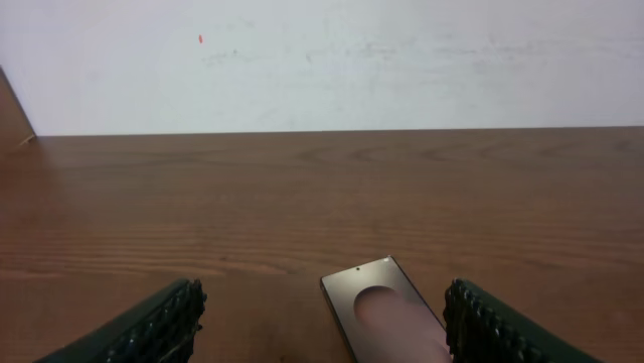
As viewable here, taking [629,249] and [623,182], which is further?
[623,182]

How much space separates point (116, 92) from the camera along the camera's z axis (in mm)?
579

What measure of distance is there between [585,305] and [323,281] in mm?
226

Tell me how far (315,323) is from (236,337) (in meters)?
0.064

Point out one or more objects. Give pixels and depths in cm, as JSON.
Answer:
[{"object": "white wall", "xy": [322, 61], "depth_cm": 55.6}]

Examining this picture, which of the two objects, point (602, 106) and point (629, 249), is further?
point (602, 106)

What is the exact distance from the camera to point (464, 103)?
0.599m

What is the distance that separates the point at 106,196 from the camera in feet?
1.429

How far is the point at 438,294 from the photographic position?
0.290 meters

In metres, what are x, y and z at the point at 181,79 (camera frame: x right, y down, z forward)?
(-0.251, -0.180, 0.569)

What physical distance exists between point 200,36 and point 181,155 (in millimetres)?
198

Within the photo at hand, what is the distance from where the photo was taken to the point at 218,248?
34.6 cm

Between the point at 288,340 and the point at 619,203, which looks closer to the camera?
the point at 288,340

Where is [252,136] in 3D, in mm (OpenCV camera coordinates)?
(-131, -81, 586)

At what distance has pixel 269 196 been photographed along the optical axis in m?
0.427

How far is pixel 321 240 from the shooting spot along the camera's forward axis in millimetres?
353

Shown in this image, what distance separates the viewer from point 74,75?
562 mm

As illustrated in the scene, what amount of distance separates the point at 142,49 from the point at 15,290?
403 mm
